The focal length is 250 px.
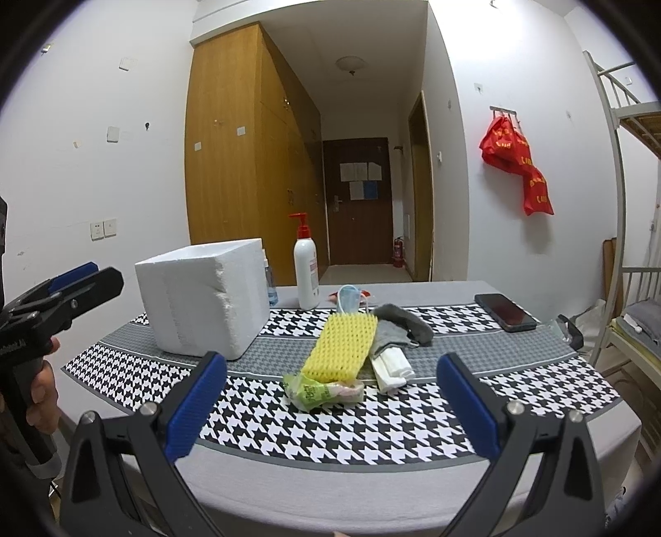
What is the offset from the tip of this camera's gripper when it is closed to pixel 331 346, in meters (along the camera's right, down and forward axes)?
(0.000, 0.041, 0.165)

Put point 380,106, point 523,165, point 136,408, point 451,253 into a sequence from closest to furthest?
1. point 136,408
2. point 523,165
3. point 451,253
4. point 380,106

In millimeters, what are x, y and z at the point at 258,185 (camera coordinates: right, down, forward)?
(-469, -623, 1519)

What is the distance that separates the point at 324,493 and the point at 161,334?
1.169ft

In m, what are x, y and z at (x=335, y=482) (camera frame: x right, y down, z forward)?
(0.004, 0.168, 0.163)

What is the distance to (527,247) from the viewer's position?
4.005ft

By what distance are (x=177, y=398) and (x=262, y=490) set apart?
15.7cm

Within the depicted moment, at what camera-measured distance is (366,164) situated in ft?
12.016

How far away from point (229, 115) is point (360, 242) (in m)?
2.958

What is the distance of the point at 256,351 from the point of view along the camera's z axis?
380 millimetres

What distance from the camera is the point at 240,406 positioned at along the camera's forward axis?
257 mm

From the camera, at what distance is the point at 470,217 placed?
1.250 m

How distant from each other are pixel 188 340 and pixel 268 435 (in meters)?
0.220

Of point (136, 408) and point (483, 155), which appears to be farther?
point (483, 155)

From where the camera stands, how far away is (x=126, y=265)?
1059mm

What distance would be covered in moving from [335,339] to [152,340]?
382mm

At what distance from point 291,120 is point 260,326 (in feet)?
7.697

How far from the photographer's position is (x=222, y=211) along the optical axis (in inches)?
61.51

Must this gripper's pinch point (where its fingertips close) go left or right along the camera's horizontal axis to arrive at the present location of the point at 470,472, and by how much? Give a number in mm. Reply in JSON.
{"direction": "right", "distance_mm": 119}

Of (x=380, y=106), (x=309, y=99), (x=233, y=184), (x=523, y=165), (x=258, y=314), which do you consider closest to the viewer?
(x=258, y=314)

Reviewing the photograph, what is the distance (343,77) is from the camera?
2.315 m

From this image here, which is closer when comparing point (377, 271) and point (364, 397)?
point (364, 397)

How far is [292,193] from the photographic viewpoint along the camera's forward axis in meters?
2.244

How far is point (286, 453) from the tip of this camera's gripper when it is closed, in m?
0.147

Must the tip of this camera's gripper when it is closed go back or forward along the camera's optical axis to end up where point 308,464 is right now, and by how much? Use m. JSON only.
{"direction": "forward", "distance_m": 0.053}

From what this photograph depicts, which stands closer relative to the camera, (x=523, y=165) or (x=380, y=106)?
(x=523, y=165)

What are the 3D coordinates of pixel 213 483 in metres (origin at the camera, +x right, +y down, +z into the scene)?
(-0.104, 0.179, 0.151)
